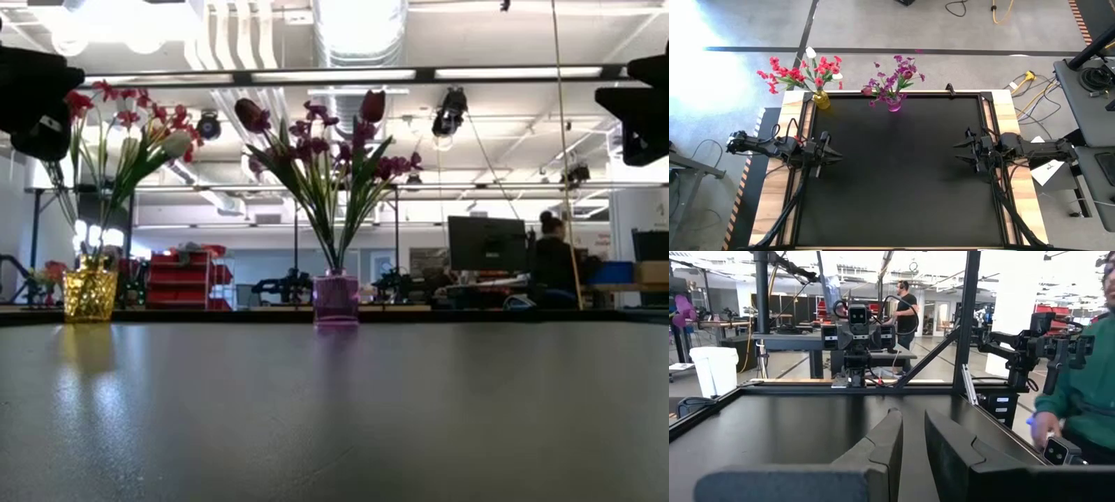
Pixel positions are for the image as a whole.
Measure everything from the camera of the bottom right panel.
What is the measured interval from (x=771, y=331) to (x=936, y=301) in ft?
11.727

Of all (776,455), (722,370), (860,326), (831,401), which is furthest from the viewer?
(722,370)

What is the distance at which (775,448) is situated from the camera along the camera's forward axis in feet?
1.425

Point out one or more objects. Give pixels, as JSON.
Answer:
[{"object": "green sleeve", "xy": [1052, 403]}]

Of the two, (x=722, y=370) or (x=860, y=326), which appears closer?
(x=860, y=326)

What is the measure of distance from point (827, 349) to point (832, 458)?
0.272 m

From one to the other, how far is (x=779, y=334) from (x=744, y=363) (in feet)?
9.916

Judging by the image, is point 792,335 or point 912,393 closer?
point 912,393

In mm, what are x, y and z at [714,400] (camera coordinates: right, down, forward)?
(-466, 56, 580)

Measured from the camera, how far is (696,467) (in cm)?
37.1

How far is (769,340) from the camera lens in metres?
1.015

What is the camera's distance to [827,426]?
1.717ft

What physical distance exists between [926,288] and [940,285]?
253mm

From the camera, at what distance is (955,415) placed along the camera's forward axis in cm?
62.3

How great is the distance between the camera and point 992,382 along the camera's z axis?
90.4 cm

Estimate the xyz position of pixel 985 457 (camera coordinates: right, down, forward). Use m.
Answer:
(0.025, 0.022, 0.061)

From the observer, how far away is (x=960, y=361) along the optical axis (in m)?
0.788

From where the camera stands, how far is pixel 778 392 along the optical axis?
28.40 inches
